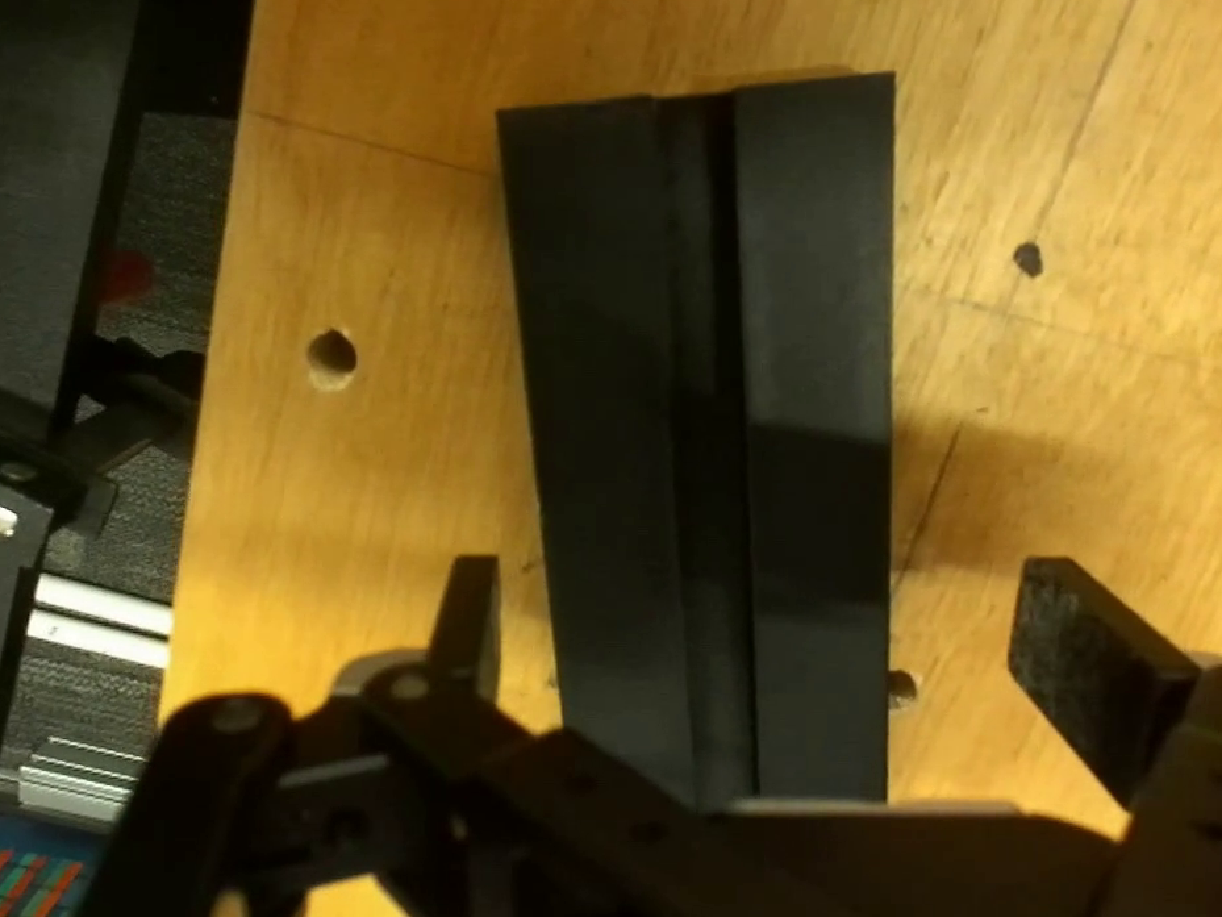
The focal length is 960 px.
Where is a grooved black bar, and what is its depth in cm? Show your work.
Position in the image: (817, 126)
Edges: (749, 437), (891, 437)
Size in pixels = 891 - 749 = 142 px
Real size ≈ 2.5 cm
Depth = focal length × real size / size in pixels = 960 × 2.5 / 142 = 16.9 cm
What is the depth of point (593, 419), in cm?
17.0
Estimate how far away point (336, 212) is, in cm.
17.7
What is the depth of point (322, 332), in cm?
18.4
